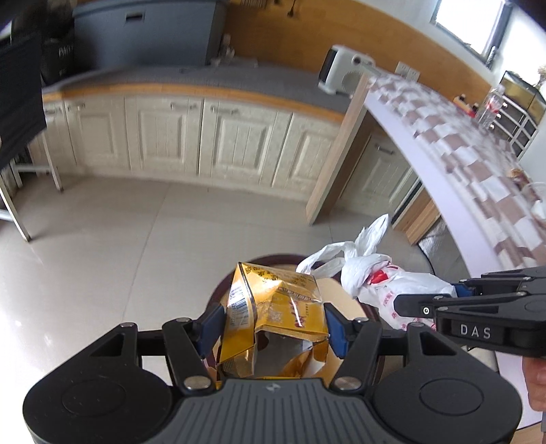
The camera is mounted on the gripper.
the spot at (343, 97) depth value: 97 centimetres.
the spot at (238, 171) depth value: 111 centimetres.
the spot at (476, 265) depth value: 28 centimetres.
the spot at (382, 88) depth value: 49 centimetres.
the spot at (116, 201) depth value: 100 centimetres.
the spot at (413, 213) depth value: 120 centimetres.
